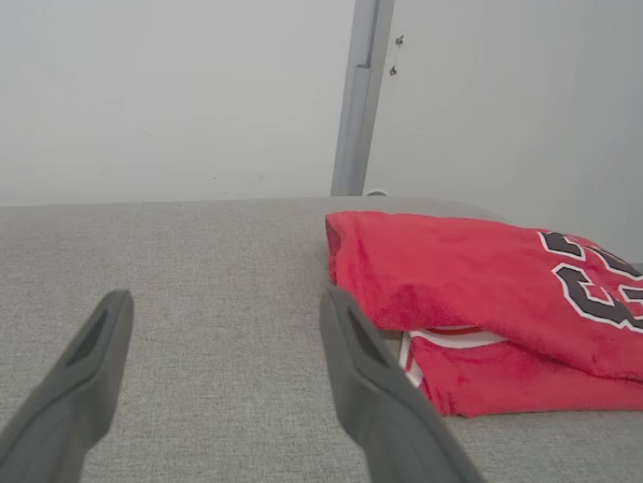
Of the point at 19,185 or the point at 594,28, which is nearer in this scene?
the point at 19,185

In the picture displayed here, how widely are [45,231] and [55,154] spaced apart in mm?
248

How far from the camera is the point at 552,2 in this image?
0.75 m

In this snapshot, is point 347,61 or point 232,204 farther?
point 347,61

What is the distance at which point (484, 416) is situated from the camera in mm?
280

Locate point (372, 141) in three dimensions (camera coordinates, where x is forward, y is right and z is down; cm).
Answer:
(78.4, 8.1, -16.4)

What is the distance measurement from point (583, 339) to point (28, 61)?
1.975 feet

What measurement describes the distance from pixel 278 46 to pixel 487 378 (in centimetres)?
45.5

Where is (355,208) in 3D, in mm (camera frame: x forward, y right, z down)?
(488, 33, -34)

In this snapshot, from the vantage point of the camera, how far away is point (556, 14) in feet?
2.50

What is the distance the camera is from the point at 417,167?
83.6 centimetres

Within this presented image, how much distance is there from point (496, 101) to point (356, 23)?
1.060 feet

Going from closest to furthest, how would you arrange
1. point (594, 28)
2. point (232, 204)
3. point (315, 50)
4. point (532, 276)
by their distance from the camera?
point (532, 276), point (232, 204), point (315, 50), point (594, 28)

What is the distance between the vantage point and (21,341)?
25.7cm

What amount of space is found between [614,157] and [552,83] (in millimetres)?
205

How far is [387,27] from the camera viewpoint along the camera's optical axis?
67.2 centimetres

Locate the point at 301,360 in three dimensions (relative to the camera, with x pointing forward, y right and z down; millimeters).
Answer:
(289, -13, 72)

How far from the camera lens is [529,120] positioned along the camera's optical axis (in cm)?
84.8

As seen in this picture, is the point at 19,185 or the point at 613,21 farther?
the point at 613,21

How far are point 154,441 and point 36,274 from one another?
0.17 meters

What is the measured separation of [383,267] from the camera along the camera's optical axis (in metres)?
0.32

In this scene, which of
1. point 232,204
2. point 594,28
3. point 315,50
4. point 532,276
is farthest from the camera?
point 594,28

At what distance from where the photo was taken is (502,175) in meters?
0.89
